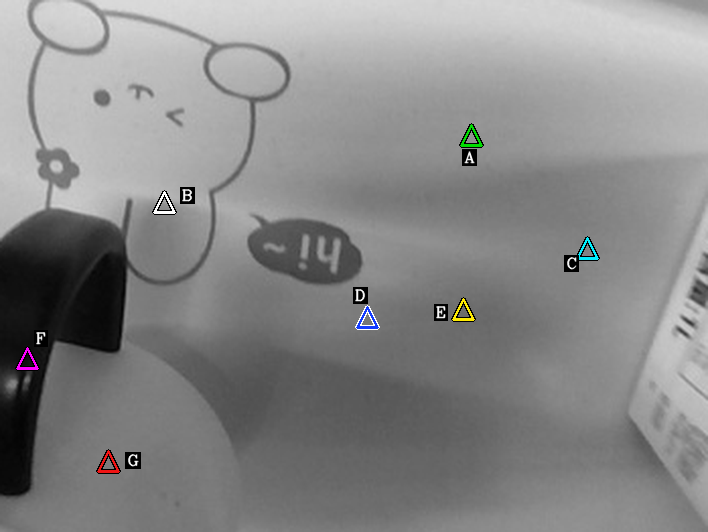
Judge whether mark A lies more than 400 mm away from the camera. No.
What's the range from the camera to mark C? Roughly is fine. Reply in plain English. The distance between the lens and mark C is 196 mm.
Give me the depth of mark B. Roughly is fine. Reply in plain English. Measured from the camera, mark B is 189 mm away.
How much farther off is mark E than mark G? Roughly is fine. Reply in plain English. The depth offset of mark E relative to mark G is 66 mm.
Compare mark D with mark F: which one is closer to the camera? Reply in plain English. Of the two, mark D and mark F, the one nearest the camera is mark F.
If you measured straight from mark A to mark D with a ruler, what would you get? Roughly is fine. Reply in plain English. Measured in 3D, the distance from mark A to mark D is 51 mm.
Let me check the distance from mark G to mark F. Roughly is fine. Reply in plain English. The direct distance between mark G and mark F works out to 33 mm.
